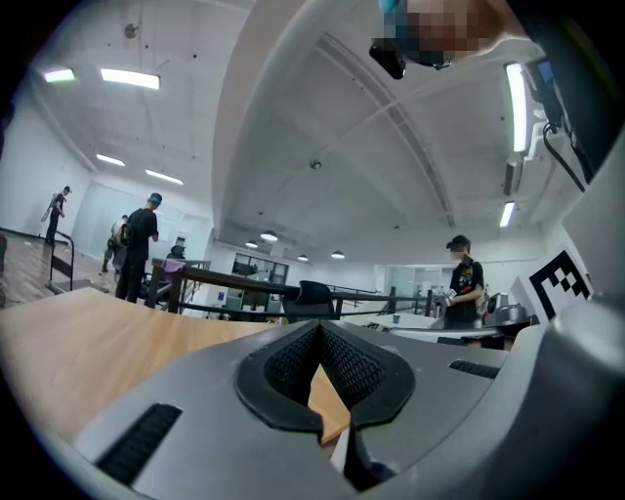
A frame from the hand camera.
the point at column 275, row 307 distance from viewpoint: 232.6in.
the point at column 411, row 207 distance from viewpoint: 132.5in.
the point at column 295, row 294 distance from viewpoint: 40.9in.
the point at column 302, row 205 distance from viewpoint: 160.4in.
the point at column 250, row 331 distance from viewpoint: 27.4in.
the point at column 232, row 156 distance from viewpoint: 53.4in.
